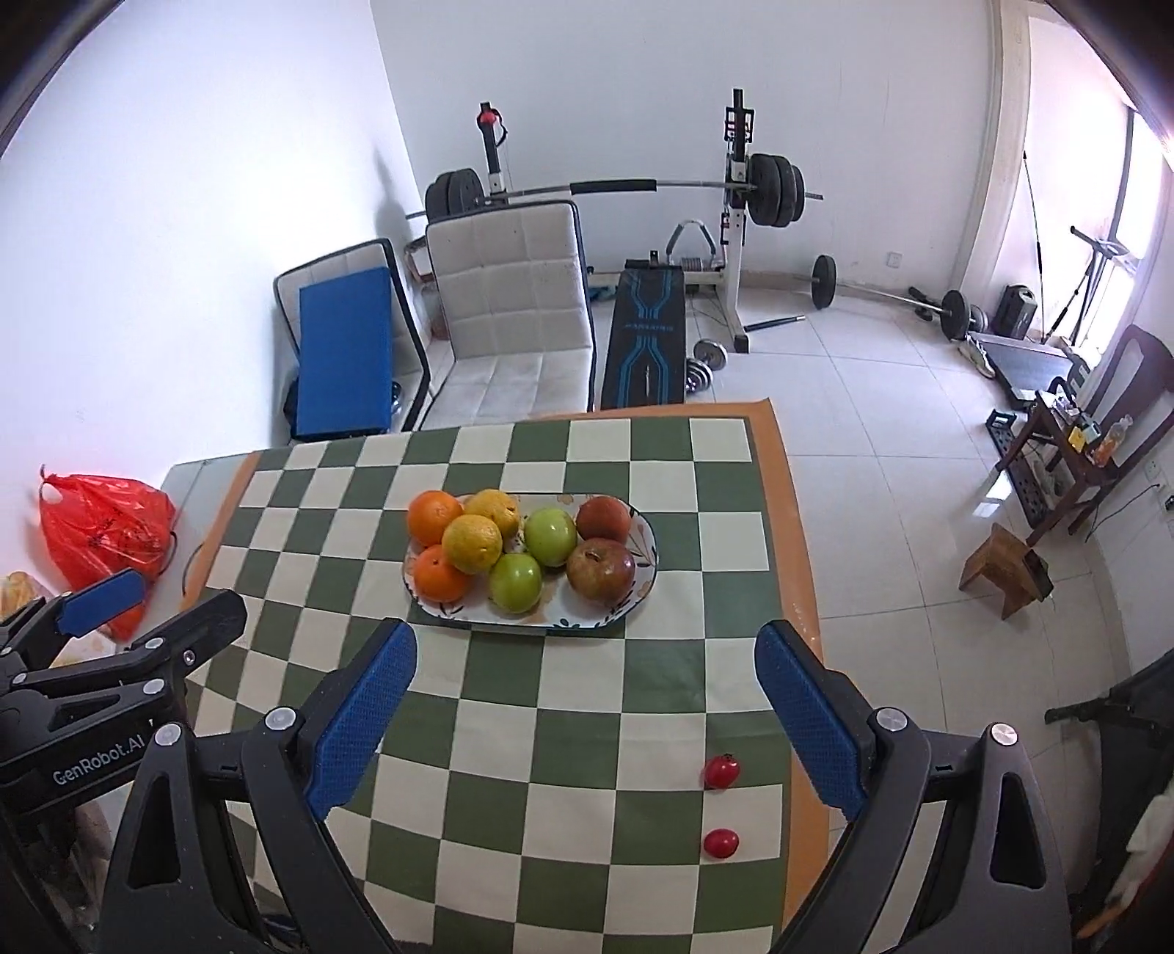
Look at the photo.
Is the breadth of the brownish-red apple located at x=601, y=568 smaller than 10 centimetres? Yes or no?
Yes
